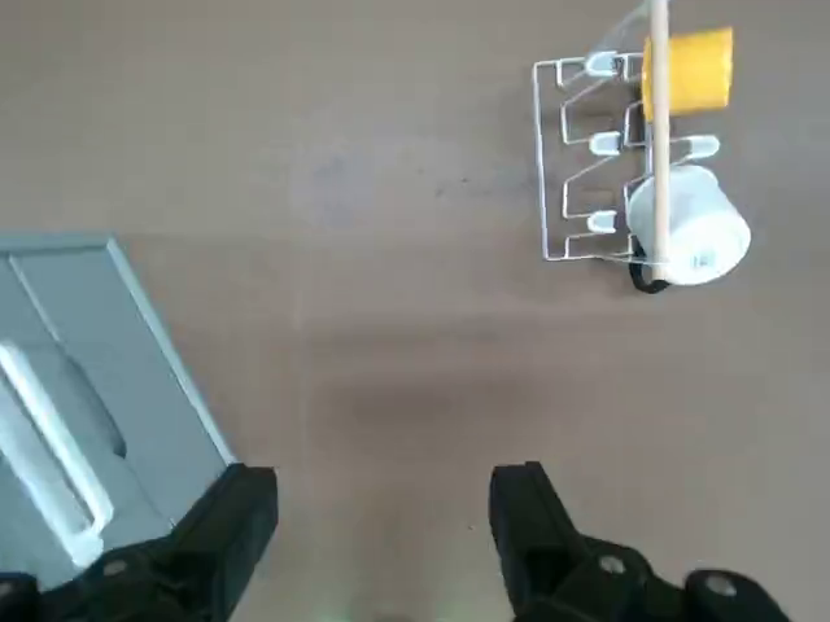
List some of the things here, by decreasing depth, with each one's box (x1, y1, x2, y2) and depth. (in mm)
1. white wire mug rack: [532, 0, 721, 293]; 610 mm
2. gray plastic box: [0, 236, 235, 588]; 469 mm
3. white mug: [626, 165, 751, 285]; 461 mm
4. yellow cup: [642, 27, 733, 122]; 432 mm

